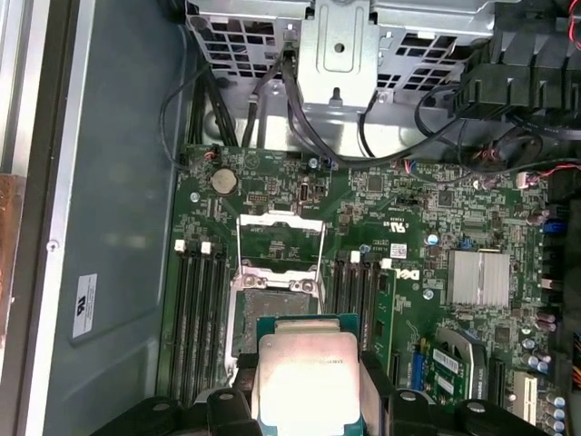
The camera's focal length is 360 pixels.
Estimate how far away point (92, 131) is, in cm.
16.8
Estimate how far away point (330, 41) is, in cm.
21.8
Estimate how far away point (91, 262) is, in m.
0.183
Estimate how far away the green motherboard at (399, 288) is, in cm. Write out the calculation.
True size ≈ 30.0 cm
Endpoints: (167, 272), (540, 299)
Apparent size = √((540 - 167)² + (299 - 272)²) = 374 px
Distance = focal length × true size / apparent size = 360 × 30.0 / 374 = 28.9 cm
